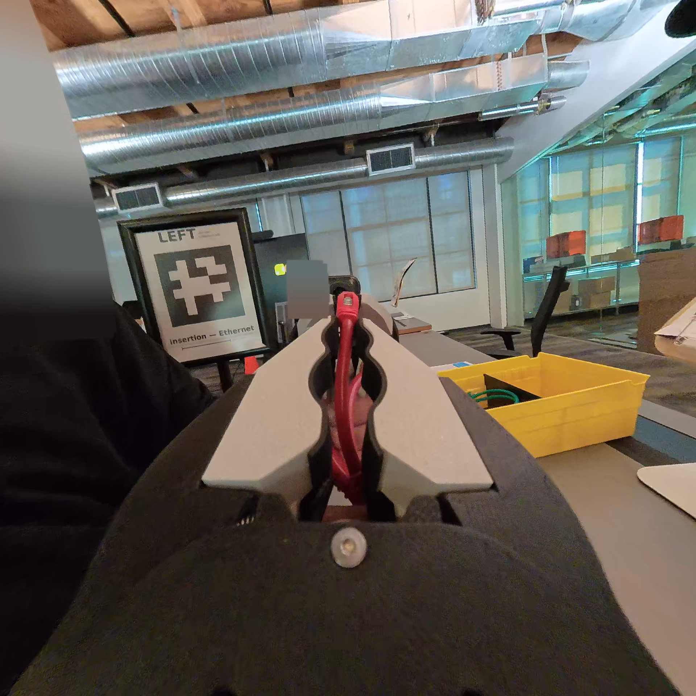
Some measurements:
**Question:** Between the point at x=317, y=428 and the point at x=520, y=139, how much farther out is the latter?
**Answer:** 4.03 m.

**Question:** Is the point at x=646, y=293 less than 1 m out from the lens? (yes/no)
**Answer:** No.

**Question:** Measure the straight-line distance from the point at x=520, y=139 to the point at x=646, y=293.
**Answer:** 2.78 m.

